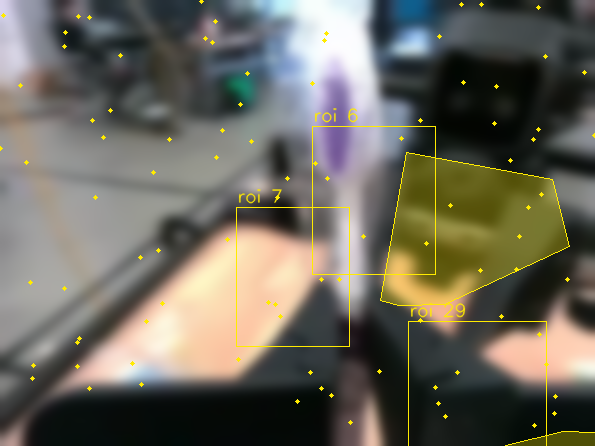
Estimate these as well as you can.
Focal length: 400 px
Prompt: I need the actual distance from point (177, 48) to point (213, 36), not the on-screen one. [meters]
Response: 0.45

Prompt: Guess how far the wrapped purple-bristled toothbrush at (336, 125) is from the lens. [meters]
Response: 0.10

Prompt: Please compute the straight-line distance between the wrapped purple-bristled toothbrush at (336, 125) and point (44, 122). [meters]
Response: 5.99

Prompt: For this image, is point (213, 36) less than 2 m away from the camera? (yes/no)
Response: No

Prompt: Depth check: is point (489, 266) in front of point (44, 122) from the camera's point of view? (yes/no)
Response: Yes

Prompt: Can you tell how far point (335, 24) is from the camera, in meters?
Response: 0.10

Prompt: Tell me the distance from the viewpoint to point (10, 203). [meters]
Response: 2.98

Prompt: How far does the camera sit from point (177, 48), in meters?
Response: 4.52

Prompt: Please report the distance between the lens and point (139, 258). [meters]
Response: 2.26

